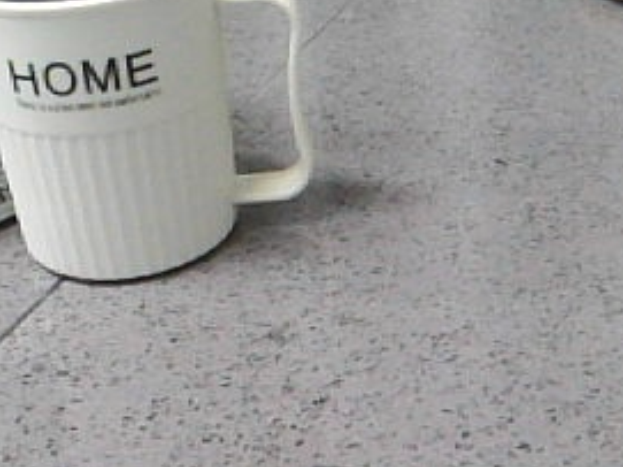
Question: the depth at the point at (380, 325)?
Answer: 33.9 cm

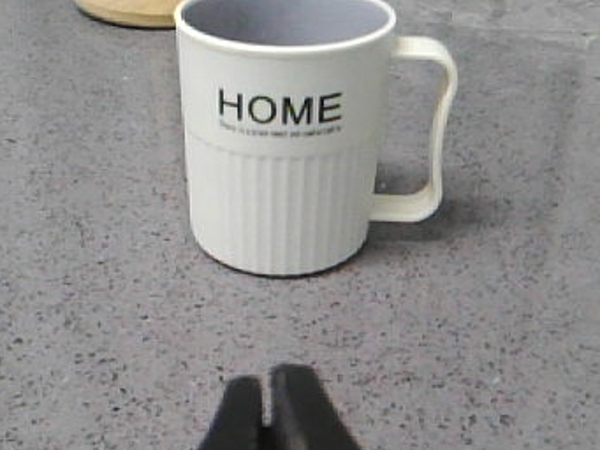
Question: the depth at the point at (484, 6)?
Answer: 66.0 cm

